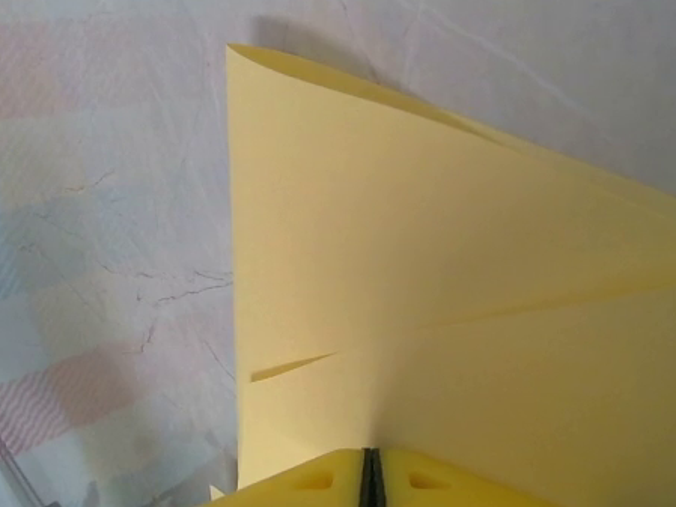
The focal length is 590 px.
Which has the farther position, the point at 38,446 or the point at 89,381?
the point at 38,446

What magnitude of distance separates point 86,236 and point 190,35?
0.095 m

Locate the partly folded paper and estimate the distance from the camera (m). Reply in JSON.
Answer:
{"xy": [493, 301], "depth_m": 0.066}

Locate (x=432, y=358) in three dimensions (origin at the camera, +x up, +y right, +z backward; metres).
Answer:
(-0.014, 0.012, -0.076)

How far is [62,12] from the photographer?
5.48 inches

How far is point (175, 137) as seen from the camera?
11.5 cm

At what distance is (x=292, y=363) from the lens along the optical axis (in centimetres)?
10.3

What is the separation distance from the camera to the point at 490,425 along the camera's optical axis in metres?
0.072

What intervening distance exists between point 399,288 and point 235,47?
0.141 ft

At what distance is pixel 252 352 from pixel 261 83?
0.170 ft

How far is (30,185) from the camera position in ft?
0.676

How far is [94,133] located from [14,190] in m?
0.100

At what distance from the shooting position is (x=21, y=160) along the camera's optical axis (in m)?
0.204

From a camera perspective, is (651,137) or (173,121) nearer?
(651,137)

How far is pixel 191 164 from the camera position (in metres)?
0.113

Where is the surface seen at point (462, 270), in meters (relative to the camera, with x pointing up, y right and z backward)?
(-0.002, 0.015, -0.068)

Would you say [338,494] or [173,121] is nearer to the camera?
[338,494]

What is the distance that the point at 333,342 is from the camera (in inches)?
3.60
